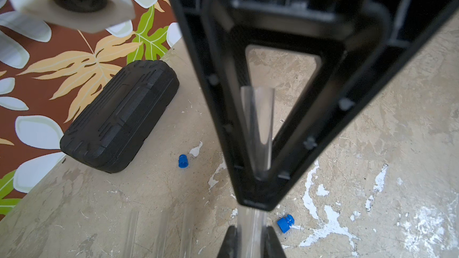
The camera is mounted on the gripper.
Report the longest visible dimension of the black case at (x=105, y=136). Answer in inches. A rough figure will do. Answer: 9 in
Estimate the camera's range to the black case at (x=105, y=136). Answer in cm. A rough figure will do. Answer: 32 cm
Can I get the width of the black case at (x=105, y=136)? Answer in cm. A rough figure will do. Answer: 14 cm
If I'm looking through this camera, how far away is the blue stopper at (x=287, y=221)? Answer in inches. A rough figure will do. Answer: 9 in
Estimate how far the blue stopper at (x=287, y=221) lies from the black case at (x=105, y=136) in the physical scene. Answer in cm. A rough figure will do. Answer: 34 cm
